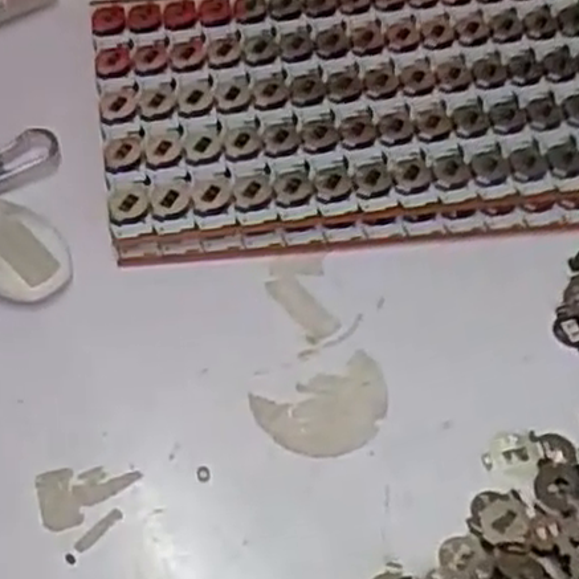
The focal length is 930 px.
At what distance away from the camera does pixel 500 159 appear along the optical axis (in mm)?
425

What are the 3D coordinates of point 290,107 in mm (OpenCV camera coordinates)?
(0, -84, 435)

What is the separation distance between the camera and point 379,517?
0.34 m

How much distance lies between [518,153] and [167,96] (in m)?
0.16

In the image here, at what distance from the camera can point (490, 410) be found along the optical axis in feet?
1.20

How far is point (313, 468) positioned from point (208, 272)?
0.325 ft

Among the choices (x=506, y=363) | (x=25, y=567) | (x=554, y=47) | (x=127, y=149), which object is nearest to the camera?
(x=25, y=567)

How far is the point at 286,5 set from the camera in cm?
47.2

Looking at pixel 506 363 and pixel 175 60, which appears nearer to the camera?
pixel 506 363

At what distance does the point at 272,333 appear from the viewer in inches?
14.95

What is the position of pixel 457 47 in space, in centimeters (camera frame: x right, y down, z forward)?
(8.2, -11.8, 46.0)

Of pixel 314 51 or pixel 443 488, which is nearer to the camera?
pixel 443 488

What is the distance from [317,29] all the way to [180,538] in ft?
0.85

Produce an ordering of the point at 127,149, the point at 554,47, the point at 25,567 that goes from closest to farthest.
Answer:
the point at 25,567 < the point at 127,149 < the point at 554,47

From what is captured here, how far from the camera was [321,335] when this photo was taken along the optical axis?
0.38 meters

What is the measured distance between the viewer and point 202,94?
435mm

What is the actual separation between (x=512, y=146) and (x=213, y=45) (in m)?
0.15

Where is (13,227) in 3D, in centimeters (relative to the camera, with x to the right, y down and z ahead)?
(-11.6, -2.6, 38.6)

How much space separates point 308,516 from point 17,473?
4.32 inches

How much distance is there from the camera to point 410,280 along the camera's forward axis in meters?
0.40

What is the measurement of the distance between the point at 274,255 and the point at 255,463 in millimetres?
96

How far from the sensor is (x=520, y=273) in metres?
0.40
